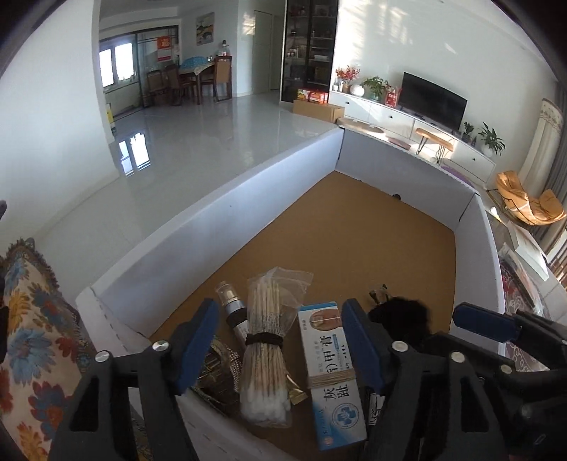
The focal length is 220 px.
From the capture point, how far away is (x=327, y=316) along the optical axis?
0.191 metres

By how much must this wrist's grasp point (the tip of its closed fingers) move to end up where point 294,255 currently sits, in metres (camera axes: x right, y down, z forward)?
(0.021, -0.024, 0.136)

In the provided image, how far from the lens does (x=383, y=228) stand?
31.0 centimetres

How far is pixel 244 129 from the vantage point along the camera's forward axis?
2.140m

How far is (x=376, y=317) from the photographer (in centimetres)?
19.0

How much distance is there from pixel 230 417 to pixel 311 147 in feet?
1.098

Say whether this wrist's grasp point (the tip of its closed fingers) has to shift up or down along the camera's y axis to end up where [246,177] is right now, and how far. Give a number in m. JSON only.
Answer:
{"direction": "up", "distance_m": 0.106}

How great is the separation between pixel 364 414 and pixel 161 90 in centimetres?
506.8

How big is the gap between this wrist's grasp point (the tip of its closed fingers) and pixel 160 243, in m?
0.100

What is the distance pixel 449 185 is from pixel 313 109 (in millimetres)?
2664

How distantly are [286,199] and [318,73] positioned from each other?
10.252ft

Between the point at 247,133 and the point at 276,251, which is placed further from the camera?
the point at 247,133

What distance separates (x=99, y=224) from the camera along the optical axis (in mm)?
1093

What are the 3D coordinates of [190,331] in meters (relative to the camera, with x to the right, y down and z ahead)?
(-0.036, 0.035, 0.080)

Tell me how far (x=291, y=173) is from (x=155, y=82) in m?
4.925

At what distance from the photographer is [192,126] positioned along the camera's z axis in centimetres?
229.0

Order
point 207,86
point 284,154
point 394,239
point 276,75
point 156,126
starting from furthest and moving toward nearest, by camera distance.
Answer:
point 276,75
point 207,86
point 156,126
point 394,239
point 284,154

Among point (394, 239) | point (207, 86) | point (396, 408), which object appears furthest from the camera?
point (207, 86)

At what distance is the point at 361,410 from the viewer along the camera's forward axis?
12.8cm

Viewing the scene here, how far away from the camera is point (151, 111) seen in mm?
3135

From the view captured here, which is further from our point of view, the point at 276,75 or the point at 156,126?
the point at 276,75

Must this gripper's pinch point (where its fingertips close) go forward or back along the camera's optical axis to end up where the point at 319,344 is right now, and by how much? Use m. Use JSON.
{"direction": "forward", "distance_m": 0.042}

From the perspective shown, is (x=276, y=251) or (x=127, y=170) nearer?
(x=276, y=251)

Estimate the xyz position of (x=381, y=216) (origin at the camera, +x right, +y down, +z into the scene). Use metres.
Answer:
(0.172, -0.050, 0.330)

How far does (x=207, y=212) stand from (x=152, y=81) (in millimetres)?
5024

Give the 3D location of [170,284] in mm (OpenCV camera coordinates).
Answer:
(-98, 35, 182)

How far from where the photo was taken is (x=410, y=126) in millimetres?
2022
